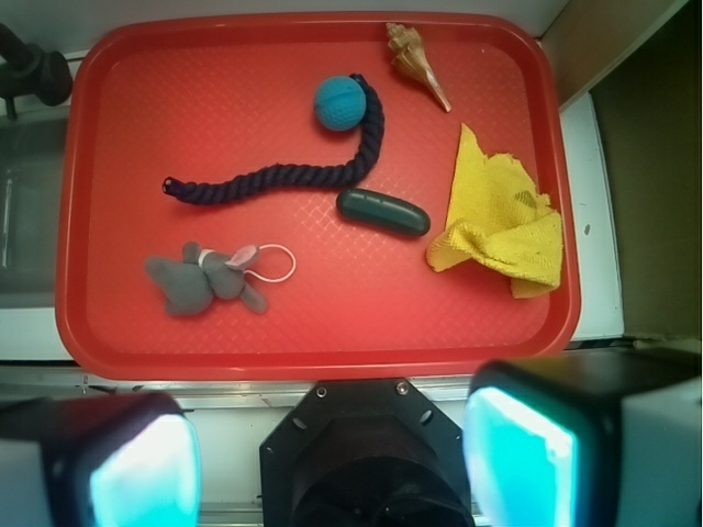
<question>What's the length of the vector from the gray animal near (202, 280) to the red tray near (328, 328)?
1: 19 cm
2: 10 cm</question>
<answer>2</answer>
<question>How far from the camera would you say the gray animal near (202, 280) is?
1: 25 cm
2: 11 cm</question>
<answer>1</answer>
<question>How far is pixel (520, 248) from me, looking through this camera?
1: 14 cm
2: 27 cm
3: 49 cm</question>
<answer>2</answer>
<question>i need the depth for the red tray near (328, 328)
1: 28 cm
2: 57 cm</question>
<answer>1</answer>
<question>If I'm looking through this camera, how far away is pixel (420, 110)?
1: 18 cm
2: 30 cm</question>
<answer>2</answer>
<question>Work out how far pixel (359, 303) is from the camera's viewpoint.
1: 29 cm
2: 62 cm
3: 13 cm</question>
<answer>1</answer>
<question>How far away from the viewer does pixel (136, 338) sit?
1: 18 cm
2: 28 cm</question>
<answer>2</answer>
